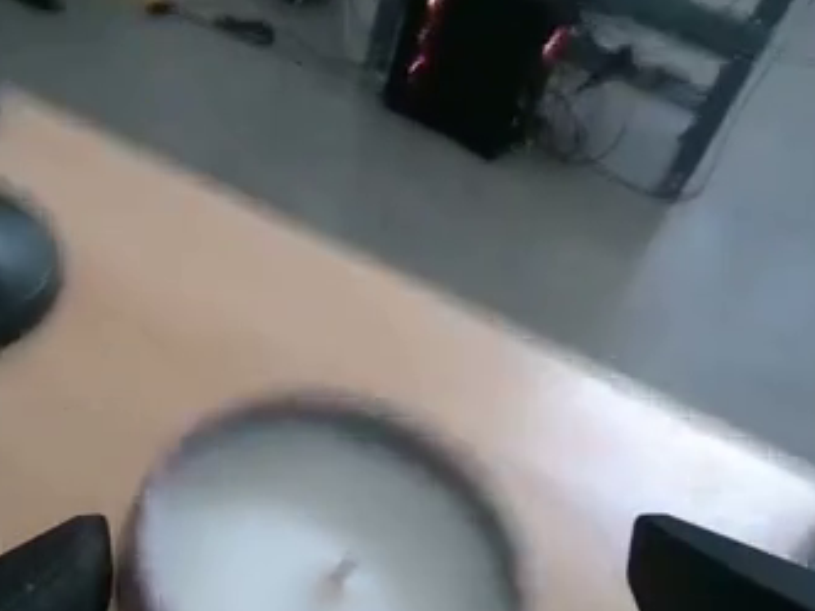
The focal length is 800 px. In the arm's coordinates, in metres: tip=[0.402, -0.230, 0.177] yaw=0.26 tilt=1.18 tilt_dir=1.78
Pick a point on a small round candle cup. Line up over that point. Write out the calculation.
Small round candle cup: at (322, 595)
Going straight down, the gripper lands at: (371, 601)
Error right in the image ≈ -0.007 m
Error up in the image ≈ 0.000 m
Image right, in the arm's axes = (cos(yaw), sin(yaw)) = (cos(0.26), sin(0.26)) = (0.966, 0.257)
Image up, in the arm's axes = (-sin(yaw), cos(yaw)) = (-0.257, 0.966)
Move = error right × image right + error up × image up = -0.007 × (0.966, 0.257) + 0.000 × (-0.257, 0.966) = (-0.007, -0.002) m
Goal = tip + move = (0.402, -0.230) + (-0.007, -0.002) = (0.395, -0.232) m
Length of the move = √((-0.007)² + (-0.002)²) = 0.007 m
Lined up before moving (within 0.02 m)? 0.007 < 0.02, so yes
